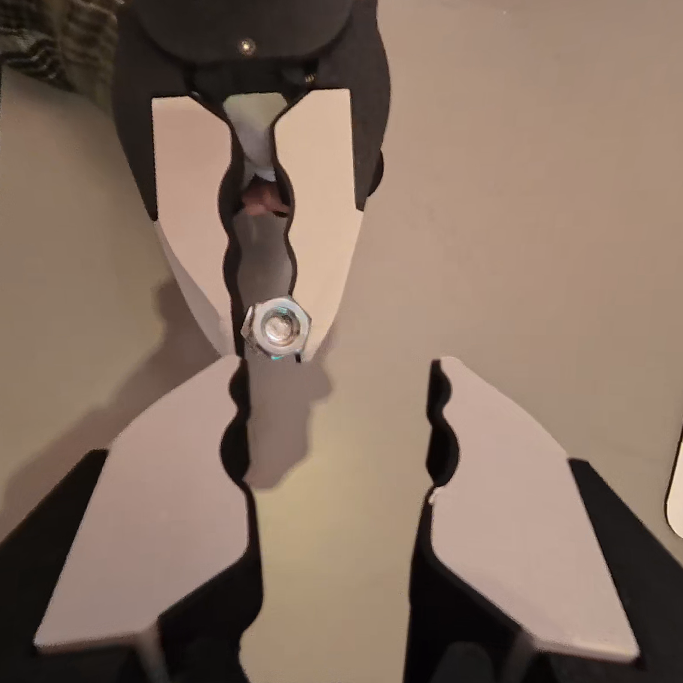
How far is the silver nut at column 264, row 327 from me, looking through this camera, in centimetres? 13.8 cm
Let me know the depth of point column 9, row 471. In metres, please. 0.301 m
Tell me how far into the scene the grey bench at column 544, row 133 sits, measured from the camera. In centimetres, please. 36.9 cm
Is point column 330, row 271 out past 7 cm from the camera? yep
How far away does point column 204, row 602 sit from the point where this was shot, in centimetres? 6.2 cm
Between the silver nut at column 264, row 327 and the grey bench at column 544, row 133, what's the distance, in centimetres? 32.0 cm
